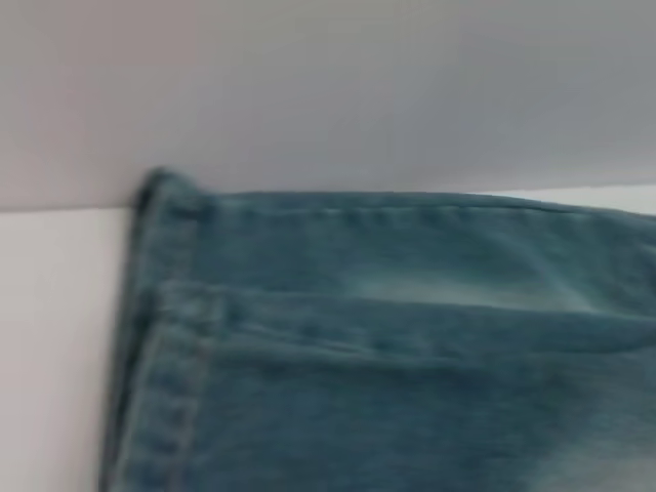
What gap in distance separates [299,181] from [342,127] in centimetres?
3.5

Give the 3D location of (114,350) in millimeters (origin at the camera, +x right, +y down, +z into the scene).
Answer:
(-75, 37, 228)

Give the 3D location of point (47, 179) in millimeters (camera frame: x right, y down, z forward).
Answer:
(-115, -29, 264)

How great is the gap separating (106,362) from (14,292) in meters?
0.05

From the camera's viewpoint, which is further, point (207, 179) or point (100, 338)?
point (207, 179)

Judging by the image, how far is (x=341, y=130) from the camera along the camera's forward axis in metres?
0.30

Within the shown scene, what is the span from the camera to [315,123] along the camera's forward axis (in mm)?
290

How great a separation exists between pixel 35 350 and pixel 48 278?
3.6 cm

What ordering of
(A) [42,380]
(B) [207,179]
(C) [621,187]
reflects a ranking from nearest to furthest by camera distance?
1. (A) [42,380]
2. (B) [207,179]
3. (C) [621,187]

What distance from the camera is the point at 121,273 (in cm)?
25.6

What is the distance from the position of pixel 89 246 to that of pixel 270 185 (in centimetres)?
9.0

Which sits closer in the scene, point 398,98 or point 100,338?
point 100,338

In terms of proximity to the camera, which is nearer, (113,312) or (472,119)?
(113,312)

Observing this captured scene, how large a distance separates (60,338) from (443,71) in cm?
20.0

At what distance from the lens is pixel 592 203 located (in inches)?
14.94

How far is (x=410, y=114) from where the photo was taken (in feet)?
1.01

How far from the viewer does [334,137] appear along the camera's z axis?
0.986 ft

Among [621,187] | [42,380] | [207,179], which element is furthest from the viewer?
[621,187]

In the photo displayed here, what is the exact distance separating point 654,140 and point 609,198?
0.04m

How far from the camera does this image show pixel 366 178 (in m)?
0.33

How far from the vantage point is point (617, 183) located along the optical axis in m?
0.40

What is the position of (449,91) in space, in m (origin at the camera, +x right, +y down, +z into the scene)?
(0.062, -0.077, 0.305)

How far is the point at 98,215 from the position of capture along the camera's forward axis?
281 mm
